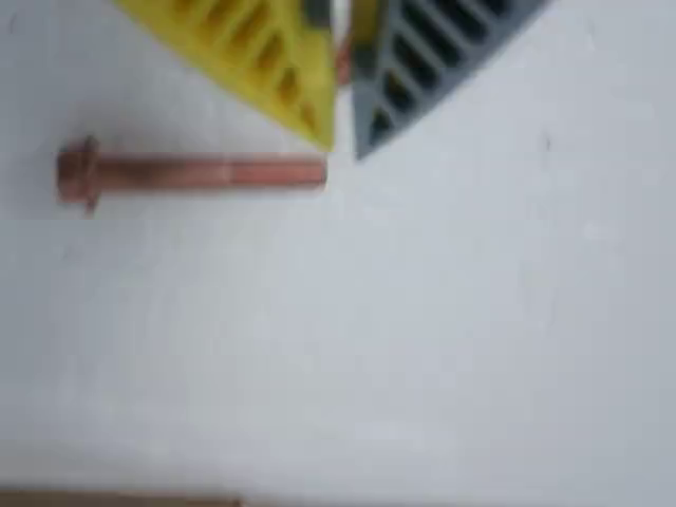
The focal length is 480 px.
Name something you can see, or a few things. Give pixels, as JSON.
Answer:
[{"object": "loose bolt", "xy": [189, 172]}]

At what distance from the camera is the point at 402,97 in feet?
0.303
